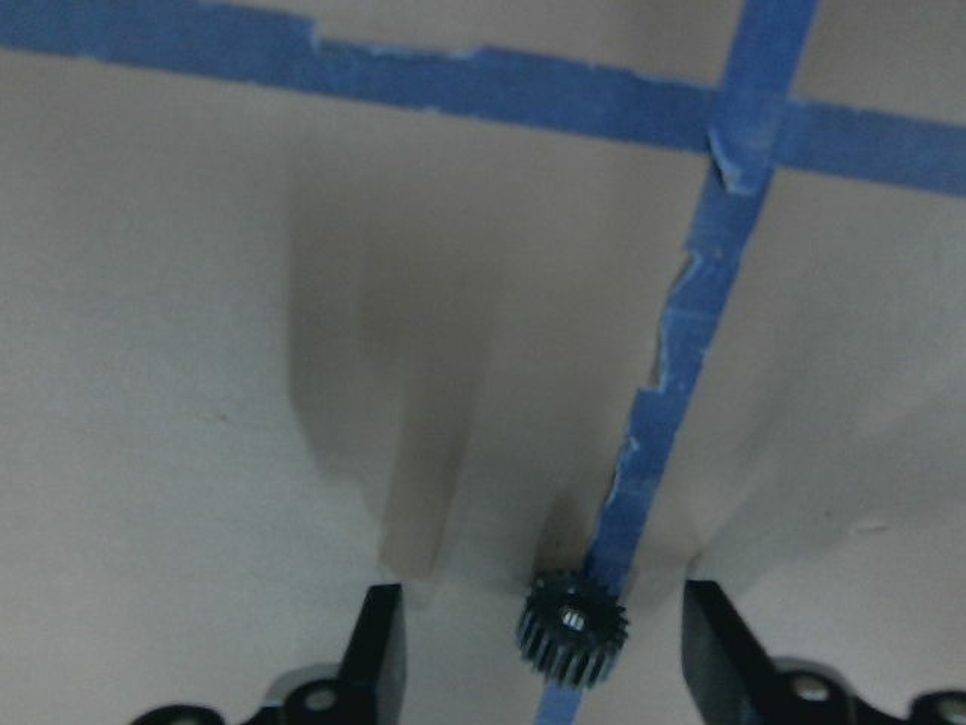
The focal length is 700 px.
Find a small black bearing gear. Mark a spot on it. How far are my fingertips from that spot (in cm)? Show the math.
Where the fingertips would meet: at (541, 616), depth ≈ 16.0 cm
Small black bearing gear: at (571, 633), depth ≈ 13.8 cm
Ahead = object depth − fingertip depth = 13.8 − 16.0 = -2.2 cm
Right of the fingertips ≈ 0.4 cm
Down from the fingertips ≈ -0.5 cm
Straight-line distance = √(ahead² + right² + down²) = √((-2.2)² + 0.4² + (-0.5)²) = 2.3 cm
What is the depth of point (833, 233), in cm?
11.3
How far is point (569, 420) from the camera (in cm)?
13.2
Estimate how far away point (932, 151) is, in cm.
10.6
